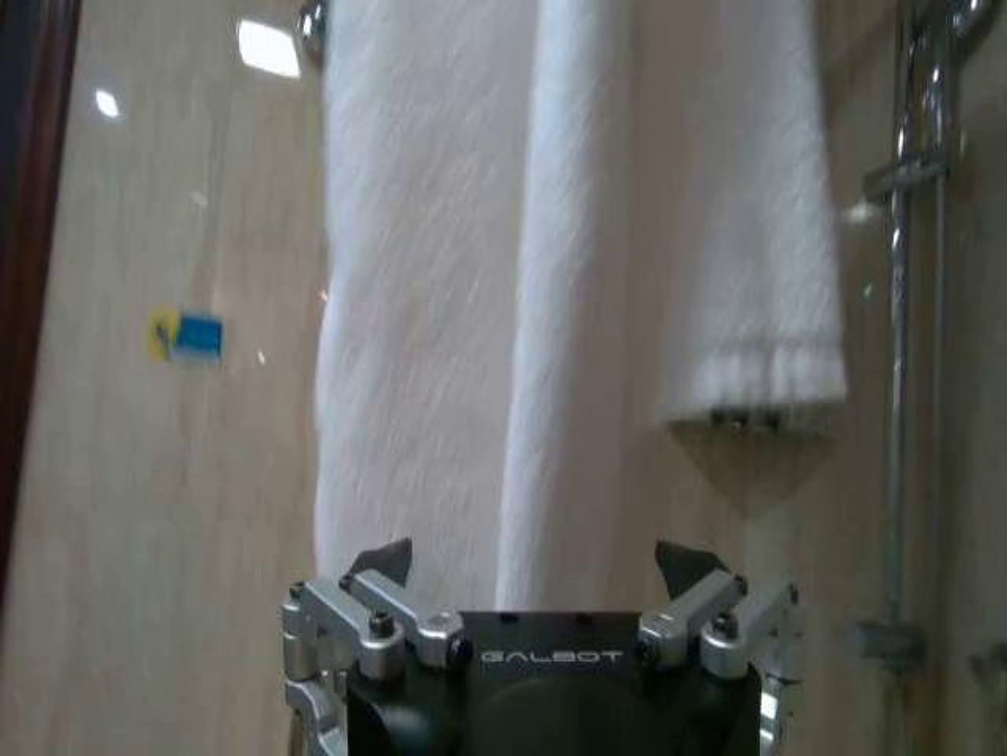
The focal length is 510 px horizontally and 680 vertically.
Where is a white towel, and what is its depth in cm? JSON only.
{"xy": [582, 229], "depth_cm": 19.7}
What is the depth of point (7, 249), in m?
0.84
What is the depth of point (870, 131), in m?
0.88
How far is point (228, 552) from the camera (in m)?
0.90
